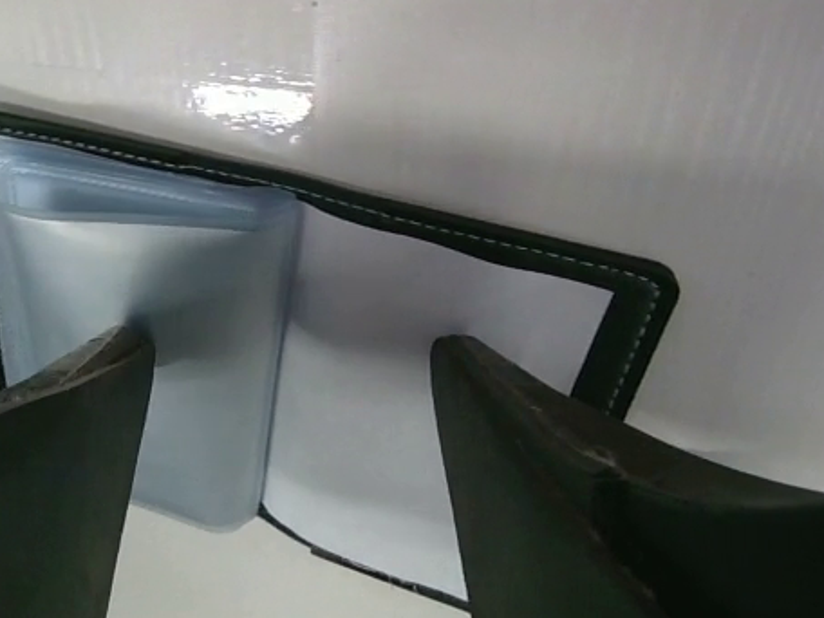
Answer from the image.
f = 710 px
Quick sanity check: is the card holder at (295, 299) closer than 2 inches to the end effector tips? yep
